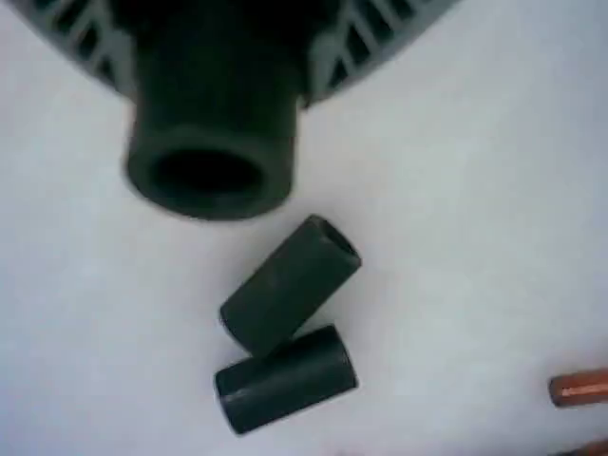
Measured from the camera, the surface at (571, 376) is 192 millimeters away.
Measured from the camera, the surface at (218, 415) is 211 millimeters away.
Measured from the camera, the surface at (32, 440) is 218 millimeters away.
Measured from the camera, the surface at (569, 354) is 200 millimeters away.
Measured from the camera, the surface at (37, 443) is 217 millimeters away.
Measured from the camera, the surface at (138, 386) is 223 millimeters away.
